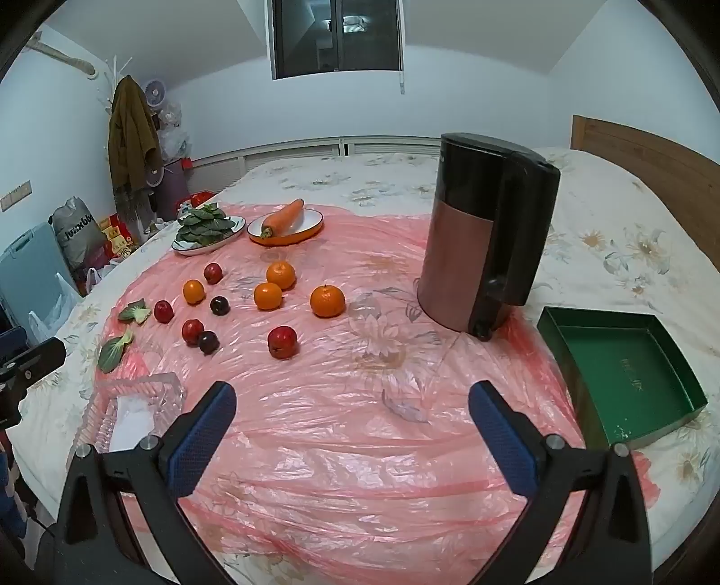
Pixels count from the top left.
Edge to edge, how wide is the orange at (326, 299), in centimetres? 4.4cm.
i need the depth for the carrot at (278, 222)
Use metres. 0.538m.
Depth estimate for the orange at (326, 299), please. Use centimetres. 34.9cm.
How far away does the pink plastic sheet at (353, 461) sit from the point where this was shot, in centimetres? 19.3cm.
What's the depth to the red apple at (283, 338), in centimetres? 29.3cm.
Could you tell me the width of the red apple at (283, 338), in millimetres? 32mm.
